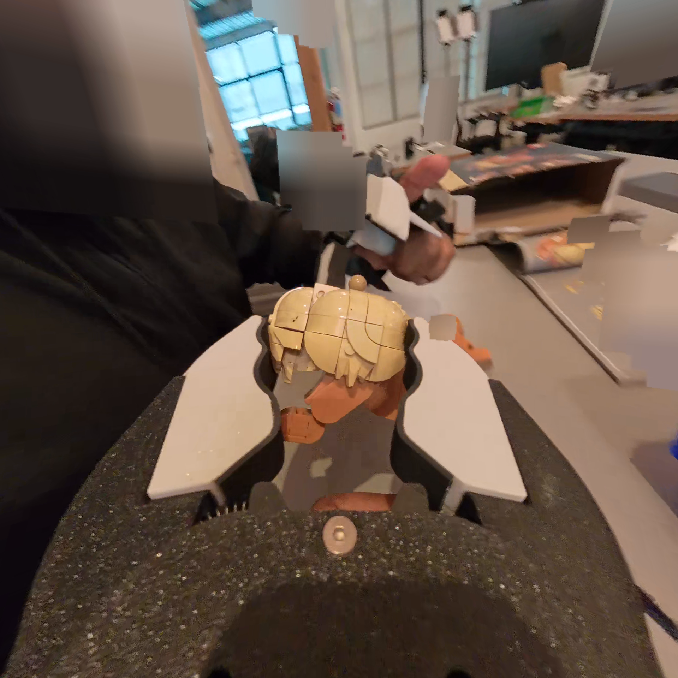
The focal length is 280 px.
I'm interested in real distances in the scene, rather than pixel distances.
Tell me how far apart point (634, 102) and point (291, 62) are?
5.101m

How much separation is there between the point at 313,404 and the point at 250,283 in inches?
14.30

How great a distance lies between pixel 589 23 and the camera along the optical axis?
11.131 ft

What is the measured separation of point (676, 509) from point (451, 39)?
5.461 metres

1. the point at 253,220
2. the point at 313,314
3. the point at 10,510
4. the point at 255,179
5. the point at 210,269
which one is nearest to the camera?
the point at 313,314

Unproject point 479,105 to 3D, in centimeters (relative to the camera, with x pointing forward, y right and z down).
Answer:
(439.3, 216.8, -360.2)

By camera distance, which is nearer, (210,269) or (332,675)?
(332,675)

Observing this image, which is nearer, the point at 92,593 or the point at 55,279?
the point at 92,593

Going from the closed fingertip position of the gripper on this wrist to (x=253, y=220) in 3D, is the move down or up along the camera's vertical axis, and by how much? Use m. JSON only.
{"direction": "up", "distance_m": 0.151}

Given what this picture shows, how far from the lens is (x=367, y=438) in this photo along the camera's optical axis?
0.235 metres

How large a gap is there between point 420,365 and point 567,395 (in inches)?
8.18

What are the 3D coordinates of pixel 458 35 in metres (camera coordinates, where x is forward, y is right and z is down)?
(3.697, 1.554, -3.940)

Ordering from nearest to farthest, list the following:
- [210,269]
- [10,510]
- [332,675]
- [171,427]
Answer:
[332,675], [171,427], [10,510], [210,269]

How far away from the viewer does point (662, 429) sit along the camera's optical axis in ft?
0.635

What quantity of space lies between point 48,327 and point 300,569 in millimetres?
233

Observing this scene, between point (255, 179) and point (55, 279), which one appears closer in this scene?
point (55, 279)

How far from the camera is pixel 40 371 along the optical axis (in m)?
0.175

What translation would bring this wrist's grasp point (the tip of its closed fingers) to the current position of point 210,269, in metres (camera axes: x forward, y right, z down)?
(0.168, -0.141, -0.066)

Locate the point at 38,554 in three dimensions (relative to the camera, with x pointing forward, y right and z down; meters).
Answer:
(0.164, -0.173, 0.125)

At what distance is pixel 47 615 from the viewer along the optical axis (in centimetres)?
4.3

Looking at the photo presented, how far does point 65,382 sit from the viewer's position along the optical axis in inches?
7.23

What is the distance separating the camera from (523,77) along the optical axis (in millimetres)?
3772

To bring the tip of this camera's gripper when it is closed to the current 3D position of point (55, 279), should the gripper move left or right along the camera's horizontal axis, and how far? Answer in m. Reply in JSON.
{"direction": "left", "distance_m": 0.188}

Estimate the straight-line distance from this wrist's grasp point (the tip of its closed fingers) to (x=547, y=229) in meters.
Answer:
0.454

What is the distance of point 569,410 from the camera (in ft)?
0.712

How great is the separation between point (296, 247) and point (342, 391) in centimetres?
30.3

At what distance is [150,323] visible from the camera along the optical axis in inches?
9.41
